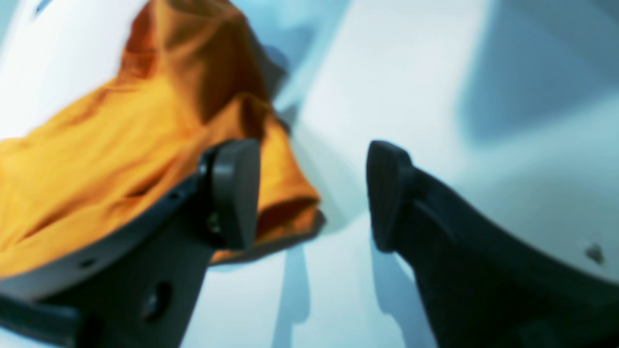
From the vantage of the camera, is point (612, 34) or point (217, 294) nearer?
point (612, 34)

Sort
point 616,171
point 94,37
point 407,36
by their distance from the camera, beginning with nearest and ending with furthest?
point 616,171, point 407,36, point 94,37

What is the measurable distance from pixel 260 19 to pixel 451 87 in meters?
0.173

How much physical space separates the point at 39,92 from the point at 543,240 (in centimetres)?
59.9

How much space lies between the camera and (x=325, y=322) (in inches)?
6.99

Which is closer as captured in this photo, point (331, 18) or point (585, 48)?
point (585, 48)

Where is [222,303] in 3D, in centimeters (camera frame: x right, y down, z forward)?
(-7.0, 10.3, 21.1)

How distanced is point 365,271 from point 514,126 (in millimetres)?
123

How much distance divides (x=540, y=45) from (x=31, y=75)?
629 millimetres

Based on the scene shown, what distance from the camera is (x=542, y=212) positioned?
141 mm

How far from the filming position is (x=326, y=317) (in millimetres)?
178

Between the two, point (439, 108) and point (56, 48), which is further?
point (56, 48)

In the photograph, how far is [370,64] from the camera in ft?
0.623

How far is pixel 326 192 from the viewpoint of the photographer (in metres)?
0.189

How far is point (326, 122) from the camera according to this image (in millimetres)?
197

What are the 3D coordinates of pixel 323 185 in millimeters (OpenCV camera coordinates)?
(10, 8, 190)

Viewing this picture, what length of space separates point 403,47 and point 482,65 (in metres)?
0.051

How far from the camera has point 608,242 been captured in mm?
129

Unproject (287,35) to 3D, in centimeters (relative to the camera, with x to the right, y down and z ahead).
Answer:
(-1.9, -11.7, 22.3)

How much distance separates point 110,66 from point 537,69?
1.368ft

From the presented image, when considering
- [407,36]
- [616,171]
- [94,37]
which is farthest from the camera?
[94,37]

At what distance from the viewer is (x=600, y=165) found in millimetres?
134

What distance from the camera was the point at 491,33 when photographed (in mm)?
162
